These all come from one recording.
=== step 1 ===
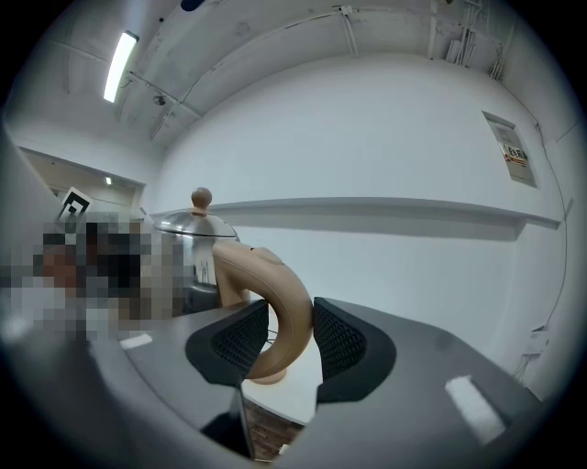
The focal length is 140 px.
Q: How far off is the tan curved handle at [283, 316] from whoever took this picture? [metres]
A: 0.096
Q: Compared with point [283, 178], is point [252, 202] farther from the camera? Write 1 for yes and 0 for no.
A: 1
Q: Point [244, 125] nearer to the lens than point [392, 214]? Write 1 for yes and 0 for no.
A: 0
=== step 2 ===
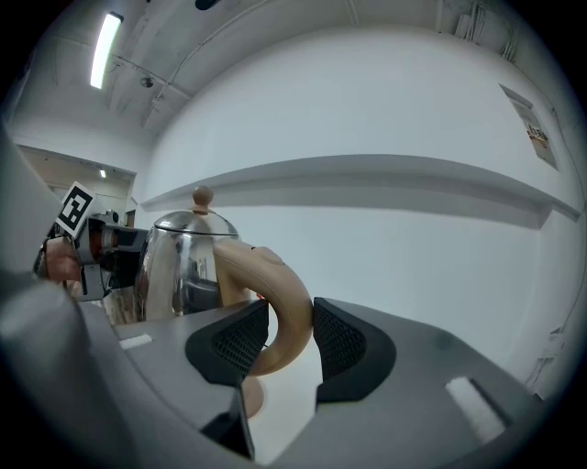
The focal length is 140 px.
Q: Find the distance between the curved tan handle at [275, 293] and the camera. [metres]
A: 0.095
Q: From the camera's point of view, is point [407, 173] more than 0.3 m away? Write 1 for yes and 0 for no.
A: 1
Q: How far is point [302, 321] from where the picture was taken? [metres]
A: 0.096
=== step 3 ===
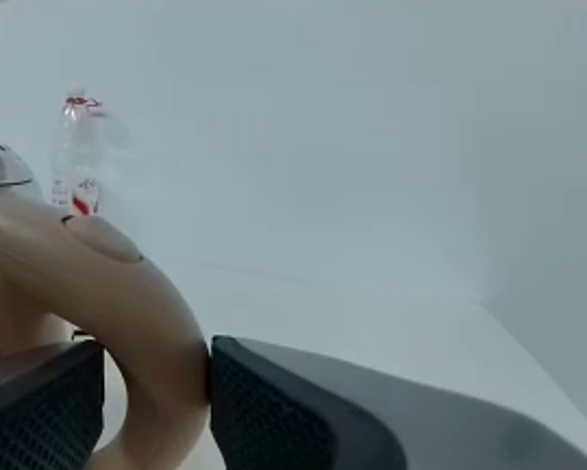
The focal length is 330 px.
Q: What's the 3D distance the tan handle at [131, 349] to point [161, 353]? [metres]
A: 0.009
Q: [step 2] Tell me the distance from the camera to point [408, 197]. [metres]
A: 0.446
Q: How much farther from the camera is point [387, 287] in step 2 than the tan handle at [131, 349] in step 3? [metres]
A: 0.381
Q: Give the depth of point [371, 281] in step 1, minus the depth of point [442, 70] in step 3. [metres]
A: 0.166
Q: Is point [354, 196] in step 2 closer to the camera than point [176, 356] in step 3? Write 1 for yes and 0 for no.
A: 0
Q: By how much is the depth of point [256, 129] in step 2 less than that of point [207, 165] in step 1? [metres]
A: 0.503
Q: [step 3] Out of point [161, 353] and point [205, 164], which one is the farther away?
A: point [205, 164]
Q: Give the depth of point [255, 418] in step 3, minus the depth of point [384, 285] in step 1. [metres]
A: -0.518
